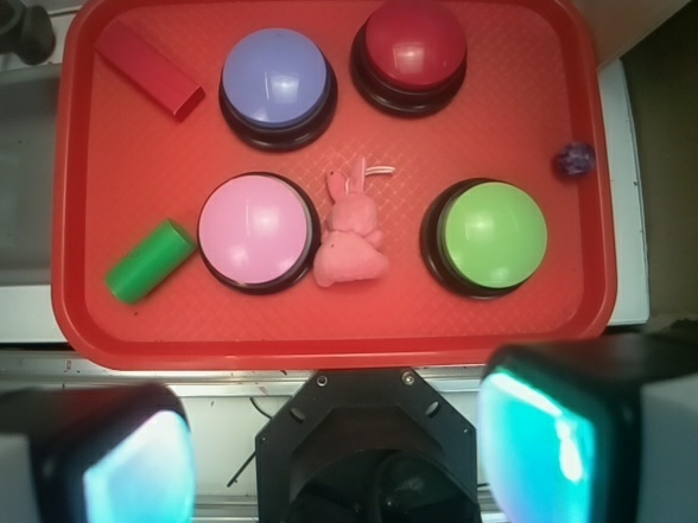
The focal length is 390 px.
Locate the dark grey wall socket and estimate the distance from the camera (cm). no dark grey wall socket in view
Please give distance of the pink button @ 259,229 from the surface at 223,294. 6.7 centimeters
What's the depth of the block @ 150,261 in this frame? 25.3 centimeters
